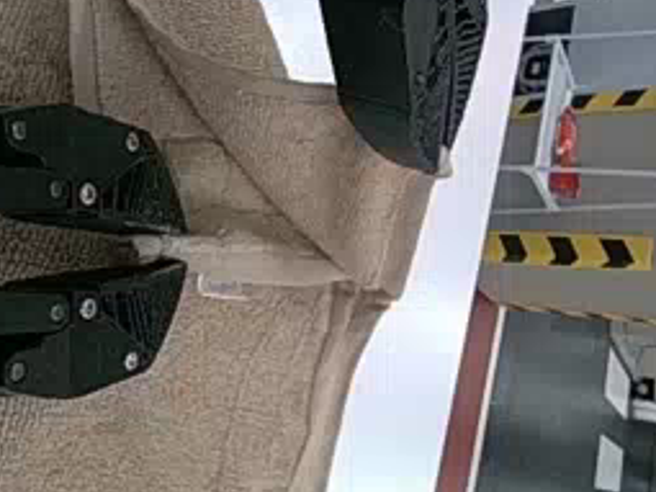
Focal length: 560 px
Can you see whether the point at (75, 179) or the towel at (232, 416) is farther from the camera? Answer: towel at (232, 416)
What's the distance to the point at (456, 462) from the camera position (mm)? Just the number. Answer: 2543
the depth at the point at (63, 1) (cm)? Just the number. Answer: 20.0
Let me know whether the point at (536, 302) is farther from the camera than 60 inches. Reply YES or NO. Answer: YES
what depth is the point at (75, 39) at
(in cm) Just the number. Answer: 19.6
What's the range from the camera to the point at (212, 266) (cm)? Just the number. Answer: 23.2
